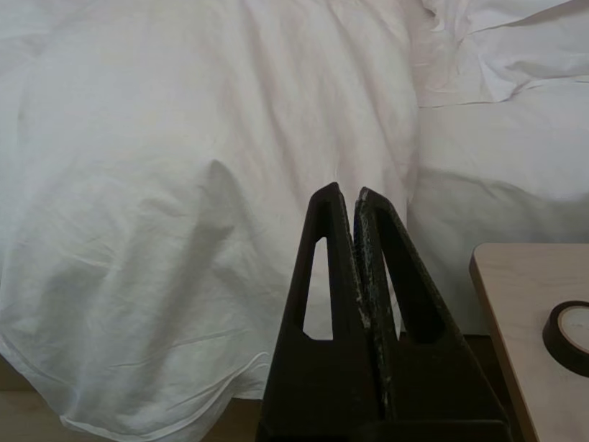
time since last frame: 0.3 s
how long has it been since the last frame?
0.3 s
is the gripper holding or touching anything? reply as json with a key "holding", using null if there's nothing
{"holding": null}
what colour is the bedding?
white
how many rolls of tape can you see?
there is one roll of tape.
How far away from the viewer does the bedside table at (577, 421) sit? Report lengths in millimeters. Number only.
286
